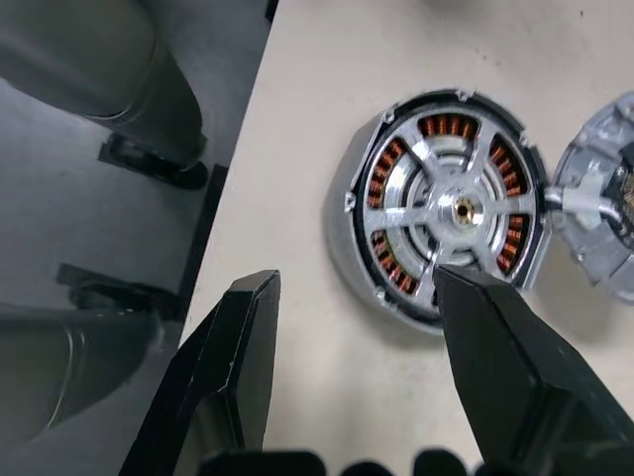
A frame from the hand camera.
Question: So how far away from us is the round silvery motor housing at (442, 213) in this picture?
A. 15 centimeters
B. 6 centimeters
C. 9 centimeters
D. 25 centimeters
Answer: A. 15 centimeters

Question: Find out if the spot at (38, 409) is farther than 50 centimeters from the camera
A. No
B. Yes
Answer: A. No

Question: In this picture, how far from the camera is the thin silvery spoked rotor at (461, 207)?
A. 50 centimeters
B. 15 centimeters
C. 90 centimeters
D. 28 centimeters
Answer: B. 15 centimeters

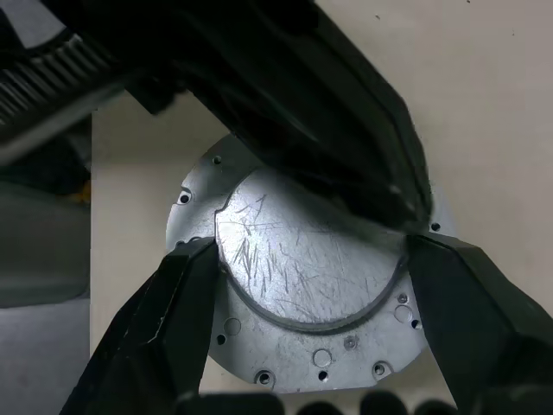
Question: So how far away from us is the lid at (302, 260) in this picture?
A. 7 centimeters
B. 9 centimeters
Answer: B. 9 centimeters

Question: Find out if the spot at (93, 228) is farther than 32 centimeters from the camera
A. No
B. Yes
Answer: A. No

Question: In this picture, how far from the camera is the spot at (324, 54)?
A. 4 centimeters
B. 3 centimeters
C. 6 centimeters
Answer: C. 6 centimeters

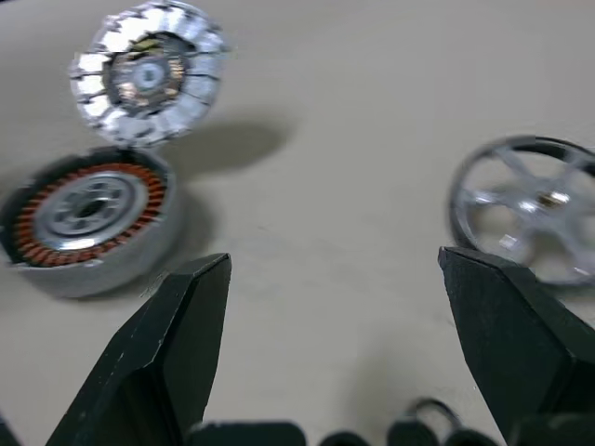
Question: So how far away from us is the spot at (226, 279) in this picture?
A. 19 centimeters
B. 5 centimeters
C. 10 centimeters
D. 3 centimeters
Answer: C. 10 centimeters

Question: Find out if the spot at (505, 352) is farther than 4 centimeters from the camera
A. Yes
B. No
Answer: A. Yes

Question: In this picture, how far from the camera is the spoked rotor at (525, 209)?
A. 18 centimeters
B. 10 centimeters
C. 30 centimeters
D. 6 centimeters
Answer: A. 18 centimeters

